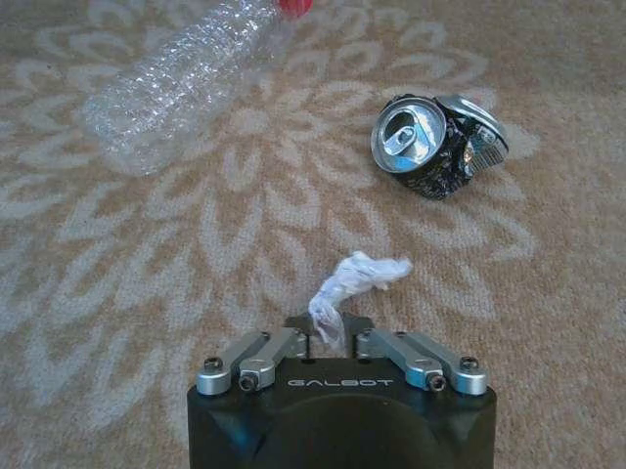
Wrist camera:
Based on this photo, what's the distance between pixel 590,169 and the crushed dark-and-silver can at 439,146 in millimeters? Roughly is fine.
139 mm

Based on this photo, what's the distance between pixel 624,147 and pixel 476,323 in millimeters? Roughly is fine.
211 mm

Based on this photo, what's the distance between pixel 250,49 and pixel 104,338 in millimeters? Roughly is fine.
261 mm

